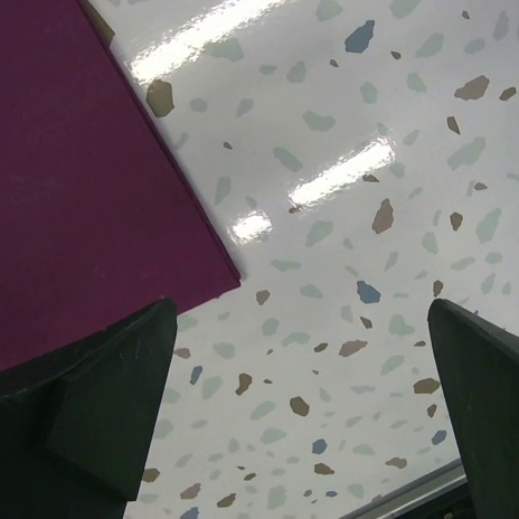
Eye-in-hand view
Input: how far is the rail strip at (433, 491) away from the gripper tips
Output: 31.7 cm
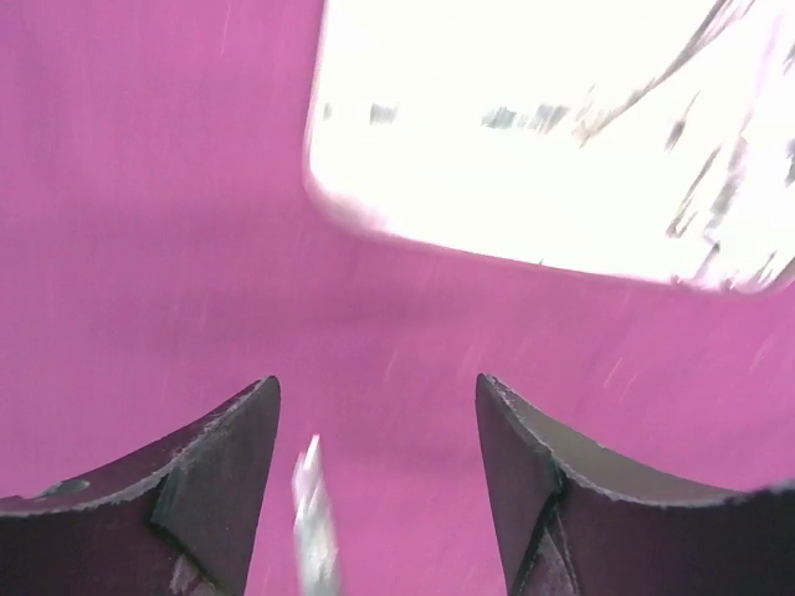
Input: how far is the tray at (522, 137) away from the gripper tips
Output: 13.7 cm
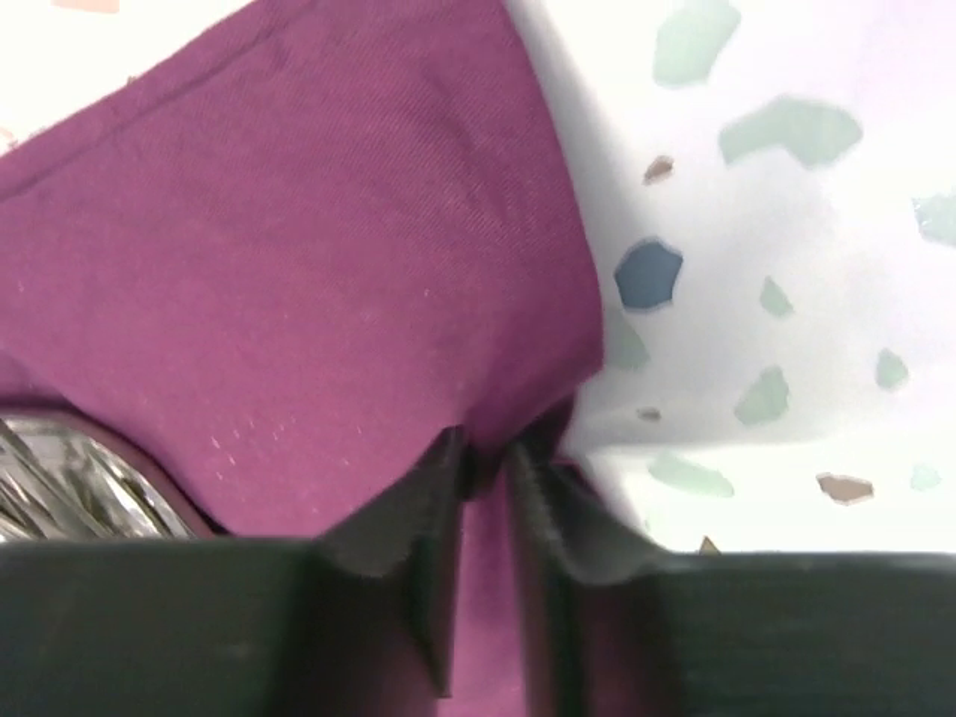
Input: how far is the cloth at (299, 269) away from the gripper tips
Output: 6.0 cm
